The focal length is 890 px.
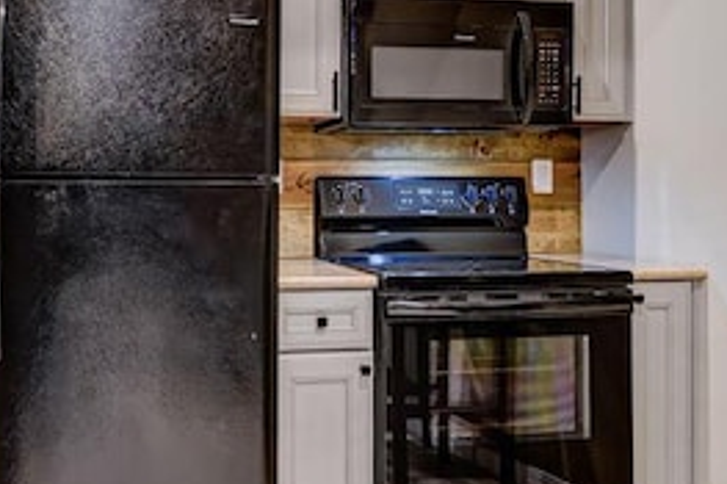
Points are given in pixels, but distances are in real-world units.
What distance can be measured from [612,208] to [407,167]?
0.72 metres

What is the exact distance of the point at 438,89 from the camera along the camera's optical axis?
114 inches

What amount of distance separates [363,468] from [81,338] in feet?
2.88

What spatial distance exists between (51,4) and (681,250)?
2023mm

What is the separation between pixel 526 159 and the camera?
3309 millimetres

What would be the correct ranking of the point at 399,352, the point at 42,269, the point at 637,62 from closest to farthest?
the point at 42,269
the point at 399,352
the point at 637,62

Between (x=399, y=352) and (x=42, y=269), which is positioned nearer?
(x=42, y=269)

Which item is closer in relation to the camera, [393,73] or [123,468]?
[123,468]

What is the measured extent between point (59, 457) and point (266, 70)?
3.59 ft

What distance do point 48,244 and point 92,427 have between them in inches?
18.3

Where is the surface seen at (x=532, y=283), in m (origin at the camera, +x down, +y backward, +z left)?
(0.11, -2.63, -0.46)

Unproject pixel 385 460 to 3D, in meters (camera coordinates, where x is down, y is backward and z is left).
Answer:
(0.59, -2.53, -0.05)

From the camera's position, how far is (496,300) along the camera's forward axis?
258 cm

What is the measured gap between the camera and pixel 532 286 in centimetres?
263

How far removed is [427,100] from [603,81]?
635 millimetres

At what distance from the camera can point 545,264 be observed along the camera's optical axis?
2853 millimetres

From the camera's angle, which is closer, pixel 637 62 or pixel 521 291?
pixel 521 291

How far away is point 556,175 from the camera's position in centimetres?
335

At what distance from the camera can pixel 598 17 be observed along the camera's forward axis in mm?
3079

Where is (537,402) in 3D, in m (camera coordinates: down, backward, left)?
(0.45, -2.69, -0.48)

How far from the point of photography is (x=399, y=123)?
2.84 meters

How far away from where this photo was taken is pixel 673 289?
112 inches

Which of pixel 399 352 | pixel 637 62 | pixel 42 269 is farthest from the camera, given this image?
pixel 637 62
